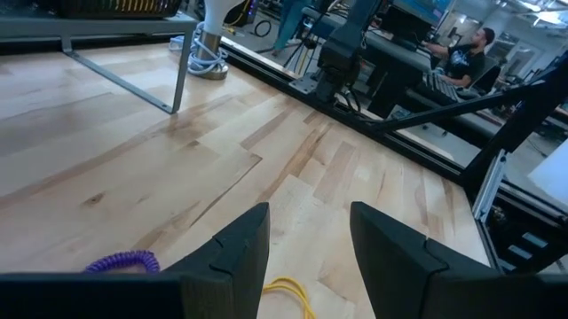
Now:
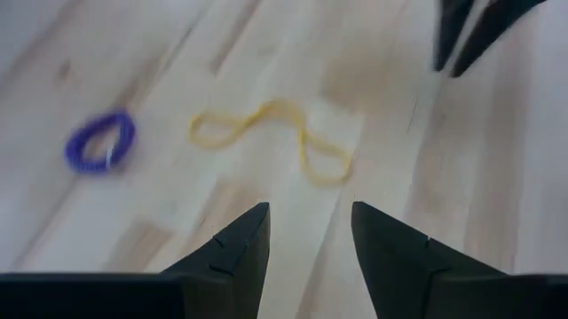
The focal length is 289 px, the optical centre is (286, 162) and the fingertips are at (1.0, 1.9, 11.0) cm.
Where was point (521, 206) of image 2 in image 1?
out of view
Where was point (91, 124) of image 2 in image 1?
[115, 257]
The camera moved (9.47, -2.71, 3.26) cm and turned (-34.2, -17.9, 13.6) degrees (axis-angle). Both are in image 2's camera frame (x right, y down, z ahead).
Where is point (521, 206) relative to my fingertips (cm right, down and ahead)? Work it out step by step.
Same point in image 1: out of view, so can't triangulate
Depth by eye ≈ 19.8 cm
Right of the camera ≈ 16.4 cm
Down from the camera ≈ 3.1 cm
Offset = (right, down, depth) - fingertips = (16.4, 3.1, 19.8) - (1.0, 1.9, 11.0) = (15.4, 1.2, 8.8) cm
Between the fingers? no
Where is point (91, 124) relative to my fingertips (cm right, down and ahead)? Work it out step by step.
Same point in image 1: (115, 257)
Lens distortion: small
With the camera's turn undone = (115, 257) rotated by (34.2, 17.9, -13.6) degrees = (229, 101)
Disparity in x = 229 - 91 = 138 px
Pixels from centre = 229 - 286 = -57 px
Depth = (focal length × move right - pixels from centre × move ahead) / disparity = (289 × 9.47 - (-57) × 3.26) / 138 = (2736.83 - (-185.82)) / 138 = 2922.65 / 138 = 21.2 cm
Right of the camera ≈ -14.5 cm
Down from the camera ≈ -2.8 cm
Offset = (right, down, depth) - fingertips = (-14.5, -2.8, 21.2) - (1.0, 1.9, 11.0) = (-15.5, -4.7, 10.2) cm
Between the fingers? no
